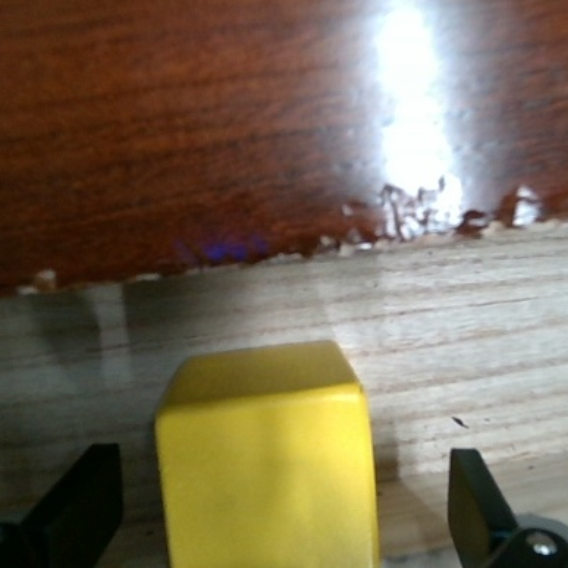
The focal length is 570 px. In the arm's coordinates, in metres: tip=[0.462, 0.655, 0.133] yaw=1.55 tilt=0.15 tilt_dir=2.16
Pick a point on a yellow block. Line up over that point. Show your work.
Yellow block: pixel (263, 441)
Where the gripper would land: (290, 462)
Gap right in the picture ≈ -0.008 m
Gap up in the picture ≈ 0.018 m
Picture right, in the arm's axes = (cos(yaw), sin(yaw)) = (cos(1.55), sin(1.55)) = (0.021, 1.000)
Picture up, in the arm's axes = (-sin(yaw), cos(yaw)) = (-1.000, 0.021)
Move = gap right × picture right + gap up × picture up = -0.008 × (0.021, 1.000) + 0.018 × (-1.000, 0.021) = (-0.018, -0.008) m
New position = tip + move = (0.462, 0.655) + (-0.018, -0.008) = (0.444, 0.647) m
Length of the move = √((-0.018)² + (-0.008)²) = 0.01970 m
Already lined up (within 0.02 m)? 0.01970 < 0.02, so yes
